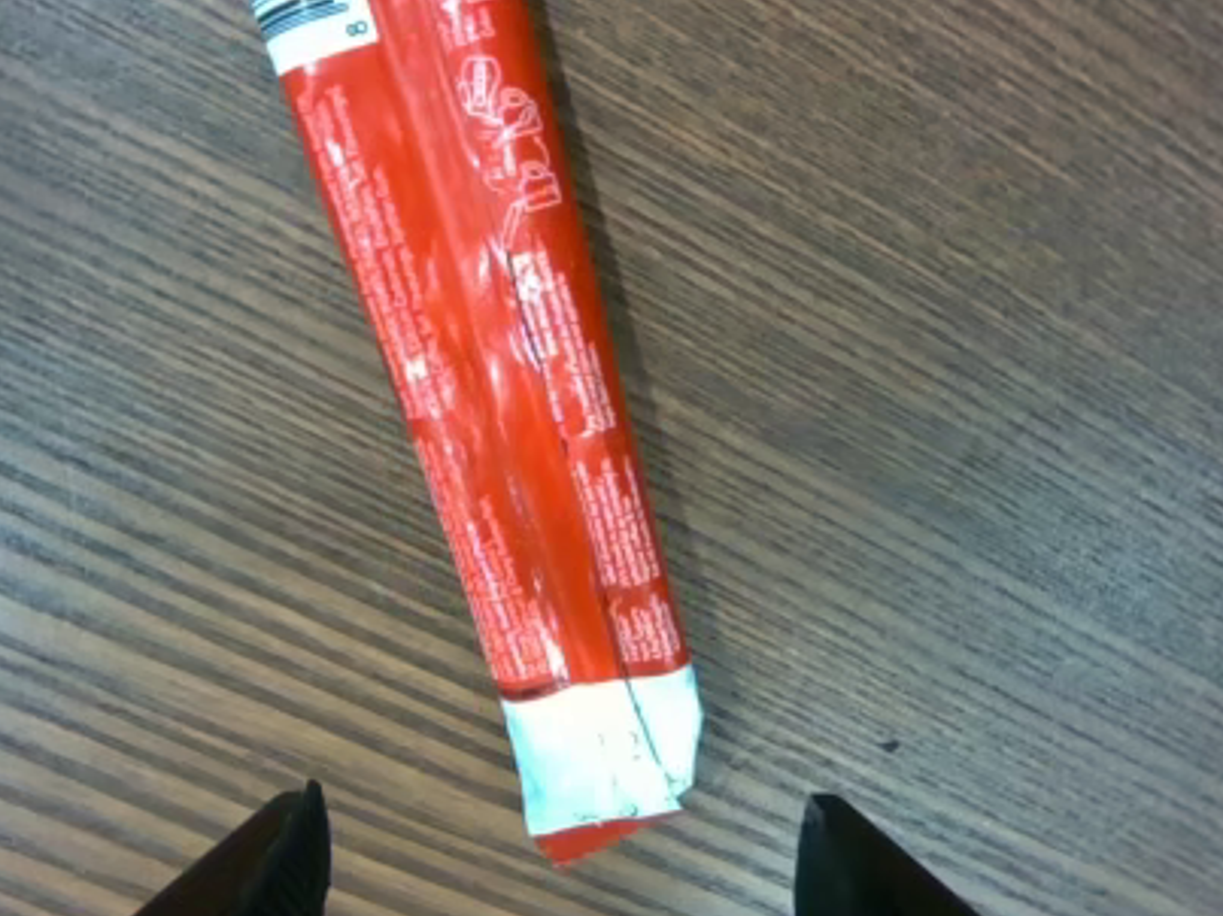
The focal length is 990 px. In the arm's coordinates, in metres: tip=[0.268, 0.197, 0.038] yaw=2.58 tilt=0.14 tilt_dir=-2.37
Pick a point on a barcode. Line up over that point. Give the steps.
Barcode: at (289, 16)
Going straight down, the gripper lands at: (552, 673)
Gap right in the picture ≈ -0.030 m
Gap up in the picture ≈ 0.079 m
Picture right, in the arm's axes = (cos(yaw), sin(yaw)) = (cos(2.58), sin(2.58)) = (-0.846, 0.533)
Picture up, in the arm's axes = (-sin(yaw), cos(yaw)) = (-0.533, -0.846)
Move = gap right × picture right + gap up × picture up = -0.030 × (-0.846, 0.533) + 0.079 × (-0.533, -0.846) = (-0.017, -0.083) m
New position = tip + move = (0.268, 0.197) + (-0.017, -0.083) = (0.251, 0.114) m
Length of the move = √((-0.017)² + (-0.083)²) = 0.085 m
Lined up before moving (within 0.02 m)? 0.085 ≥ 0.02, so no
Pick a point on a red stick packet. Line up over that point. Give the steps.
Red stick packet: at (392, 16)
Going straight down, the gripper lands at: (552, 673)
Gap right in the picture ≈ -0.018 m
Gap up in the picture ≈ 0.079 m
Picture right, in the arm's axes = (cos(yaw), sin(yaw)) = (cos(2.58), sin(2.58)) = (-0.846, 0.533)
Picture up, in the arm's axes = (-sin(yaw), cos(yaw)) = (-0.533, -0.846)
Move = gap right × picture right + gap up × picture up = -0.018 × (-0.846, 0.533) + 0.079 × (-0.533, -0.846) = (-0.027, -0.076) m
New position = tip + move = (0.268, 0.197) + (-0.027, -0.076) = (0.241, 0.121) m
Length of the move = √((-0.027)² + (-0.076)²) = 0.081 m
Lined up before moving (within 0.02 m)? 0.081 ≥ 0.02, so no
